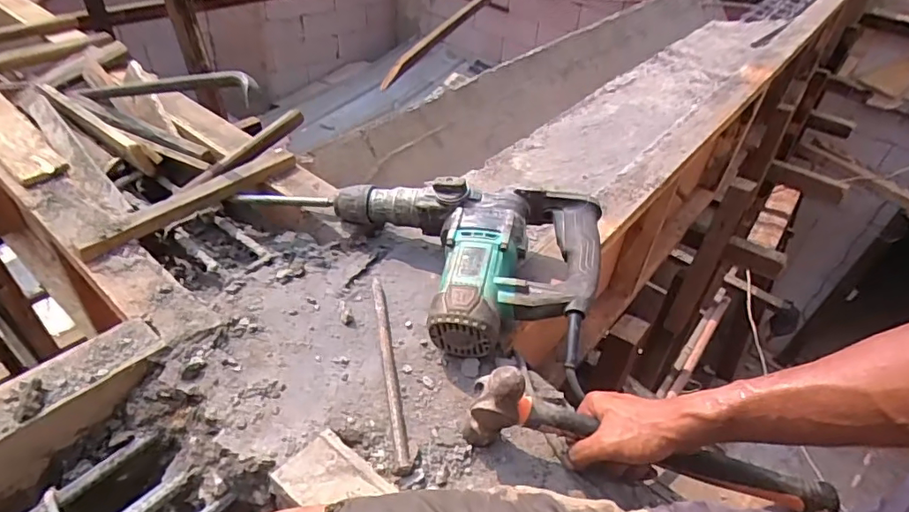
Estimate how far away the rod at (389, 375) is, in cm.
61.9
